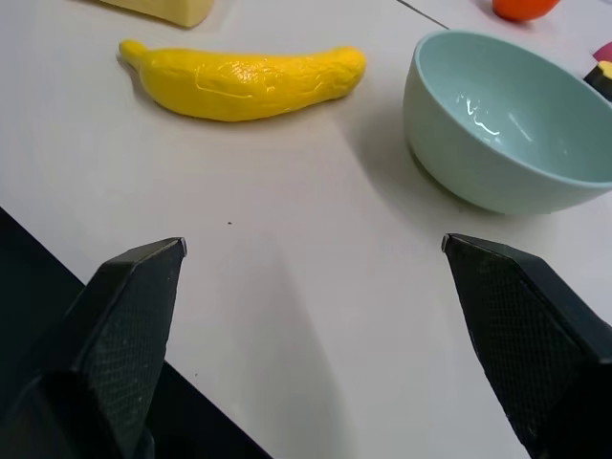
> The spot at column 172, row 57 nearer to the lens than the spot at column 513, row 398?
no
> How far apart, point to point, are the spot at column 172, row 57 and the spot at column 414, row 128?
0.135 m
> Depth difference? the spot at column 309, row 298 vs. the spot at column 287, row 412.
0.030 m
> What is the depth value of the spot at column 414, row 128?
0.207 m
> For this image, determine the depth of the spot at column 298, row 81.
0.220 m
> Let me know whether the spot at column 348, row 178 is farther from the camera than 0.51 m.
no
> What is the true 3D distance from the spot at column 287, row 412 to the spot at column 309, row 298?
0.048 m
